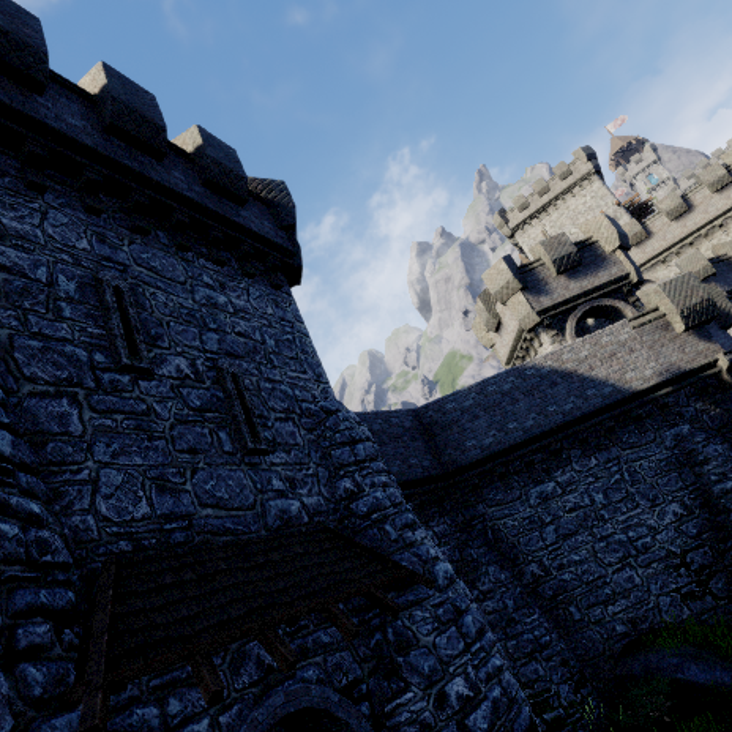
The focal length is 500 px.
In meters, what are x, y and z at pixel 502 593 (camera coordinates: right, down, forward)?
(4.06, 6.89, 15.04)

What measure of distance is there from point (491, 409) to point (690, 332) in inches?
296

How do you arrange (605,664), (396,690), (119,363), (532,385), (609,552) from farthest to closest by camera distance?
(532,385), (609,552), (605,664), (396,690), (119,363)

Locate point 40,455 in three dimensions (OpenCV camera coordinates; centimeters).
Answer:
(-406, 112, 602)

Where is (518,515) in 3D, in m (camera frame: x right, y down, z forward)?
(5.02, 5.01, 16.83)

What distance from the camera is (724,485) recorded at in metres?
16.1

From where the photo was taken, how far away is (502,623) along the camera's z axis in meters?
14.5

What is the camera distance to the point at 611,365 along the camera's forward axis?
59.6ft

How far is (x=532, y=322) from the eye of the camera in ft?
78.7

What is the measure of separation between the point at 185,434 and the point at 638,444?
1541 cm

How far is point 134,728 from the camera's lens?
16.8 ft

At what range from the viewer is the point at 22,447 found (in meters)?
5.75

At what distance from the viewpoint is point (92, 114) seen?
34.1ft

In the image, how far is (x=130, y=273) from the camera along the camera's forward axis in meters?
9.27

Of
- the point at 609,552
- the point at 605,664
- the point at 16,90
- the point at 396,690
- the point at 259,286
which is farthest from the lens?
the point at 609,552

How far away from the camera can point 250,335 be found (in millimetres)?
11276

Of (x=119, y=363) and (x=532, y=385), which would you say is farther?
(x=532, y=385)

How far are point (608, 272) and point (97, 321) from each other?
75.3 ft

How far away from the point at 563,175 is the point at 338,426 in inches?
2152

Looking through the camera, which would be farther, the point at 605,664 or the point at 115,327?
the point at 605,664

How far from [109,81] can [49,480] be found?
8.86m

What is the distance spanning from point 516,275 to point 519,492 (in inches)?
449

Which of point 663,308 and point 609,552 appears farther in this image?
point 663,308
